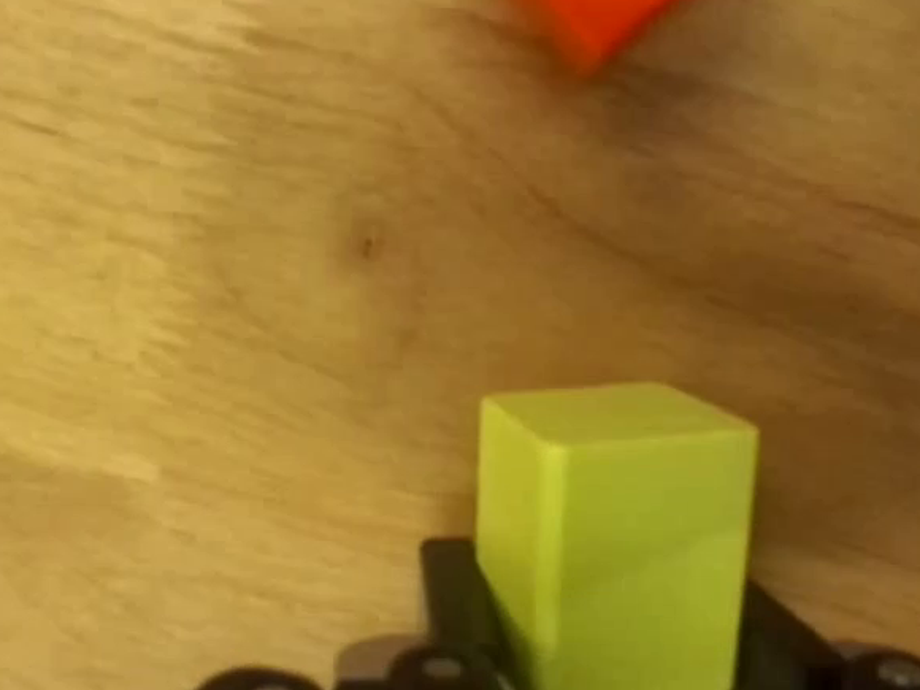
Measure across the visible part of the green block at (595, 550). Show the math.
True span ≈ 3.4 cm
Edges: (478, 550), (746, 550)
Span in pixels = 746 - 478 = 268 px
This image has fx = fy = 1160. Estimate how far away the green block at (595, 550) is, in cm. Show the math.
Depth = focal length * true span / span in pixels = 1160 * 3.4 / 268 = 14.7 cm
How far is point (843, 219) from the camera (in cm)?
15.4
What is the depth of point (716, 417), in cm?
14.4
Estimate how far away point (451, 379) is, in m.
0.166
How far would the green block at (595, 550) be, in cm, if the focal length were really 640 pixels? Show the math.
Depth = focal length * true span / span in pixels = 640 * 3.4 / 268 = 8.1 cm
